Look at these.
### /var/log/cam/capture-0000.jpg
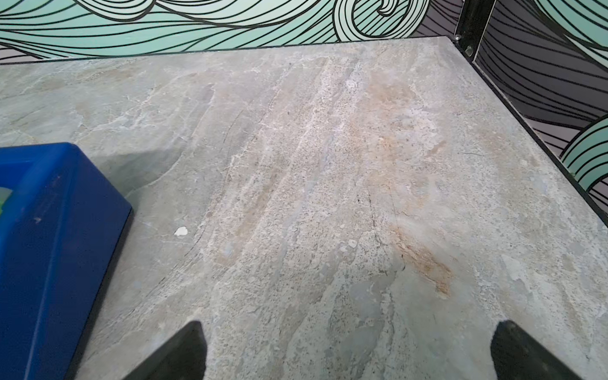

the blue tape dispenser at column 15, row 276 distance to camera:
15.0 centimeters.
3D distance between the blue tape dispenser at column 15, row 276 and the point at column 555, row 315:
29.8 centimeters.
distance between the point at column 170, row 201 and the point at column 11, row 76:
27.6 centimeters.
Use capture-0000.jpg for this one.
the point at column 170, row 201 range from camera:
24.6 centimeters.
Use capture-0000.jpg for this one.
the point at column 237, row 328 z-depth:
18.2 centimeters.
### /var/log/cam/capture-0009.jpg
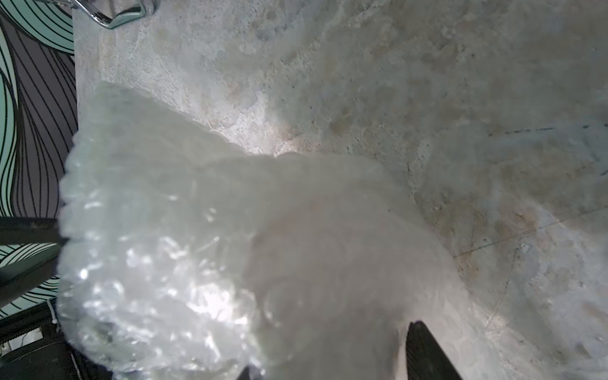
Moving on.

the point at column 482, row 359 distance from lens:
13.5 centimeters.
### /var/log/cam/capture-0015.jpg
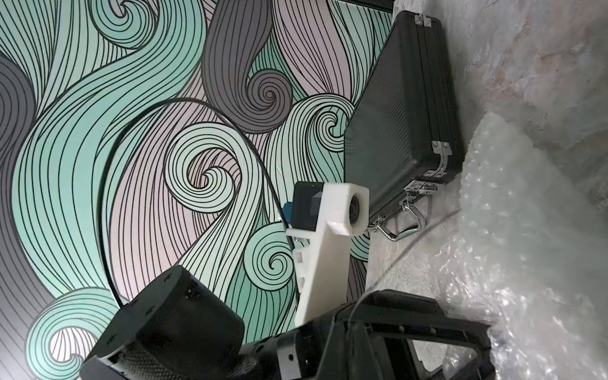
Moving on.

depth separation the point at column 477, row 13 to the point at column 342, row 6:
29.8 centimeters.
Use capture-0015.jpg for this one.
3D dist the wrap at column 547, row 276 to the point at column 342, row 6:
63.4 centimeters.
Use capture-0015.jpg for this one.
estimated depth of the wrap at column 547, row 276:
9.5 centimeters.
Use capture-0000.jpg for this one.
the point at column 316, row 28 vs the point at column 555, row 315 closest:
The point at column 555, row 315.
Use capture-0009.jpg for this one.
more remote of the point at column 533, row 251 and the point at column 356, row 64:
The point at column 356, row 64.
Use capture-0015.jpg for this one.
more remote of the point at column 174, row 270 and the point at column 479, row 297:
The point at column 174, row 270.
